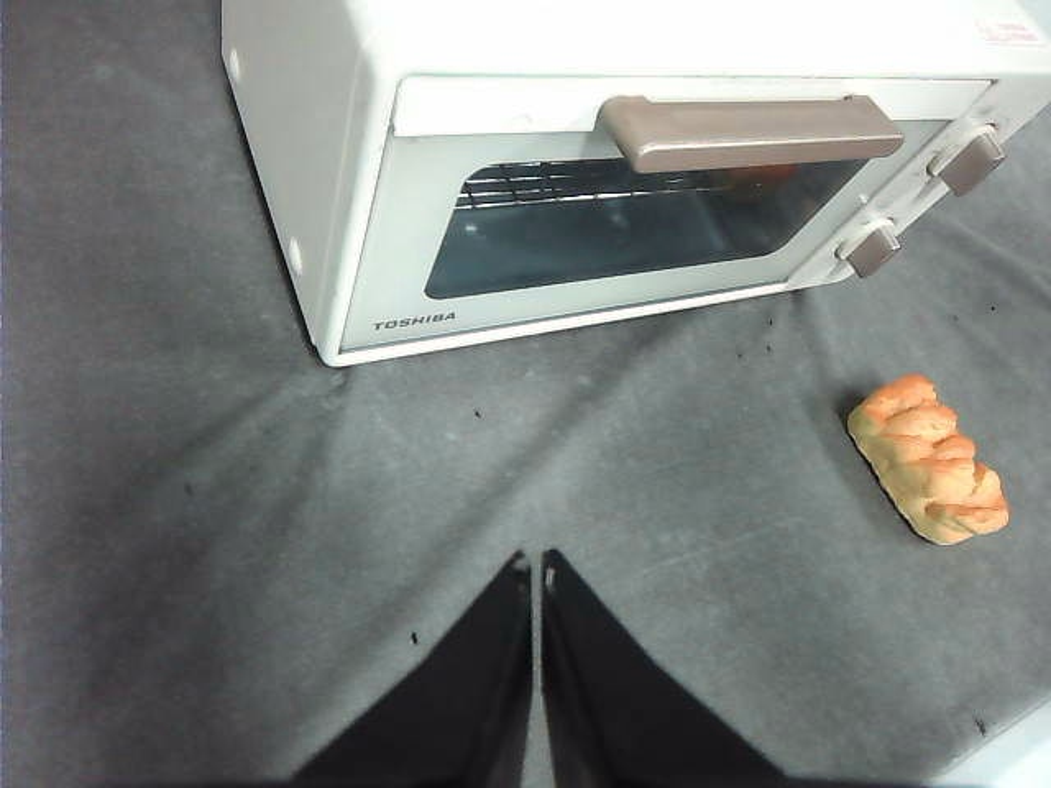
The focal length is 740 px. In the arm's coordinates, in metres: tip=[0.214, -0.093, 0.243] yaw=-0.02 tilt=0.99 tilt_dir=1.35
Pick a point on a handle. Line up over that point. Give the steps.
Handle: pixel (662, 135)
Going straight down, the gripper lands at: (381, 752)
Gap right in the picture ~ 0.051 m
Gap up in the picture ~ 0.163 m
Picture right, in the arm's axes = (cos(yaw), sin(yaw)) = (cos(-0.02), sin(-0.02)) = (1.000, -0.020)
Picture up, in the arm's axes = (-sin(yaw), cos(yaw)) = (0.020, 1.000)
Move = gap right * picture right + gap up * picture up = 0.051 * (1.000, -0.020) + 0.163 * (0.020, 1.000) = (0.054, 0.162) m
Goal = tip + move = (0.214, -0.093) + (0.054, 0.162) = (0.268, 0.069) m
Distance to move = sqrt(0.054**2 + 0.162**2) = 0.171 m
Lined up already (within 0.02 m)? 0.171 >= 0.02, so no
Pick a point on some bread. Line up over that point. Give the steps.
Bread: pixel (943, 491)
Going straight down, the gripper lands at: (381, 752)
Gap right in the picture ~ 0.305 m
Gap up in the picture ~ 0.147 m
Picture right, in the arm's axes = (cos(yaw), sin(yaw)) = (cos(-0.02), sin(-0.02)) = (1.000, -0.020)
Picture up, in the arm's axes = (-sin(yaw), cos(yaw)) = (0.020, 1.000)
Move = gap right * picture right + gap up * picture up = 0.305 * (1.000, -0.020) + 0.147 * (0.020, 1.000) = (0.308, 0.141) m
Goal = tip + move = (0.214, -0.093) + (0.308, 0.141) = (0.522, 0.048) m
Distance to move = sqrt(0.308**2 + 0.141**2) = 0.339 m
Lined up already (within 0.02 m)? 0.339 >= 0.02, so no
